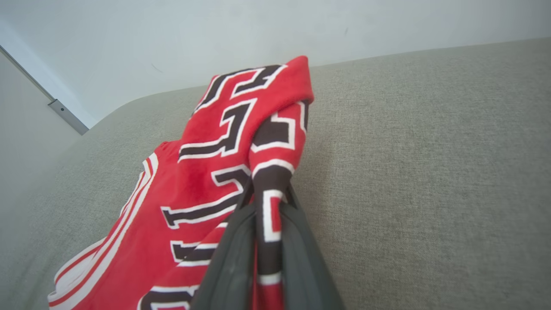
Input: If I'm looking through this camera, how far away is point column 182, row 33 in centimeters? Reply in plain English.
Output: The camera is 52.3 cm from point column 182, row 33.
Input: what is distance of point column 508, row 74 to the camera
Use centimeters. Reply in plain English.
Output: Approximately 18.8 cm.
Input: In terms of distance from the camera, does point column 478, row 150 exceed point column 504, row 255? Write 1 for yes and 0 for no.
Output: 1
